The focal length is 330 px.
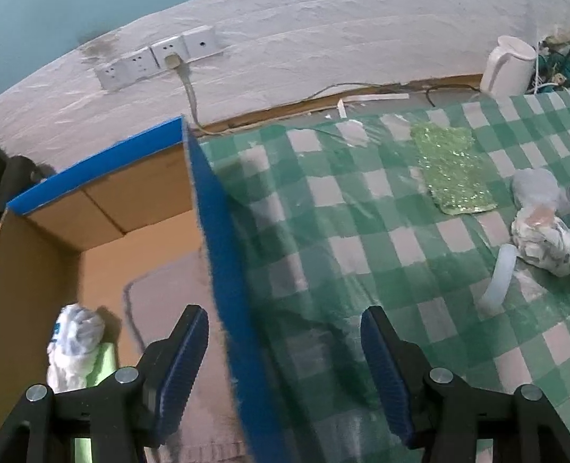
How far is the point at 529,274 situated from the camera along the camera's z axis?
0.244 meters

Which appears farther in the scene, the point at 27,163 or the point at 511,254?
the point at 27,163

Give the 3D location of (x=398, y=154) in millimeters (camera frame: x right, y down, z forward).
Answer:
(119, -80, 320)

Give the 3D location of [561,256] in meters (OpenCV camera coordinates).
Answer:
(0.248, 0.024, 0.214)

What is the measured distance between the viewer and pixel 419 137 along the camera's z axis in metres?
0.317

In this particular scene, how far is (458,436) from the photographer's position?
52 mm

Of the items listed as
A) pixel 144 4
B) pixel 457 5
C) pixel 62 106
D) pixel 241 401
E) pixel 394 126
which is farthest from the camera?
pixel 62 106

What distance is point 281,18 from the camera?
2.200 feet

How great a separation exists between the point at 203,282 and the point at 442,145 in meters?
0.273

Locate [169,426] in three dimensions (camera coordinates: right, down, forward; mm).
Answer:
(-29, 50, 69)

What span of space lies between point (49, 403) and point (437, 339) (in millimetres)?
250

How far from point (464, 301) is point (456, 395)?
0.209 m

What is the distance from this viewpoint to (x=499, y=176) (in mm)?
301

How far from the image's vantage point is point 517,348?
21.2 cm

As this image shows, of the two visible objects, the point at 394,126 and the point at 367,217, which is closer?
the point at 367,217

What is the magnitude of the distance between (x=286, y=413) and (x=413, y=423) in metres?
0.177

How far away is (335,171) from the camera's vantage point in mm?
312

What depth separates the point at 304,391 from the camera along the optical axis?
0.217m

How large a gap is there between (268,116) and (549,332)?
0.873 metres

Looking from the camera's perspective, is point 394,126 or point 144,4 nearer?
point 394,126

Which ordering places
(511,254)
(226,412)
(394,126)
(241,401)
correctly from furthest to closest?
(394,126)
(511,254)
(226,412)
(241,401)

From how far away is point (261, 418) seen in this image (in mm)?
157

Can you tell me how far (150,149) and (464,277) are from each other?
295 mm
